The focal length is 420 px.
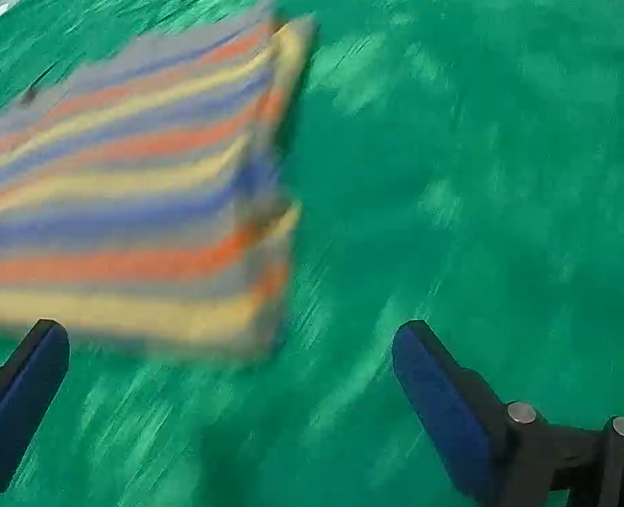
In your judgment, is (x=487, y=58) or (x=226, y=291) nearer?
(x=226, y=291)

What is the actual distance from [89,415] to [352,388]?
0.359 ft

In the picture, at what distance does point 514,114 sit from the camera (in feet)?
0.597

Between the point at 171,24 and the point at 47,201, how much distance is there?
211mm

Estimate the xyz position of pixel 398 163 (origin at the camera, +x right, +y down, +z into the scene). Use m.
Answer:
(0.041, -0.040, 0.186)

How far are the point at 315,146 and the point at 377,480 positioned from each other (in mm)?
154

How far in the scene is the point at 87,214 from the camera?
212 mm

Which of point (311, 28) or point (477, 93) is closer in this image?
point (477, 93)

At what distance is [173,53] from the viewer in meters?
0.281

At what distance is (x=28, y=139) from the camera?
0.281 metres

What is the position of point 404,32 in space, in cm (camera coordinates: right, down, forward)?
(6.4, -13.5, 23.2)

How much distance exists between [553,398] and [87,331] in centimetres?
19.6

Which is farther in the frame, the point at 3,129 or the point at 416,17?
the point at 3,129

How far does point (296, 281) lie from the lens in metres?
0.169

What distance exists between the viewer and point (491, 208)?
6.36 inches

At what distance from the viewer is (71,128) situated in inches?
10.45

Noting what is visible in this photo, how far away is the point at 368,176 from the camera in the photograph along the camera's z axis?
7.37 inches
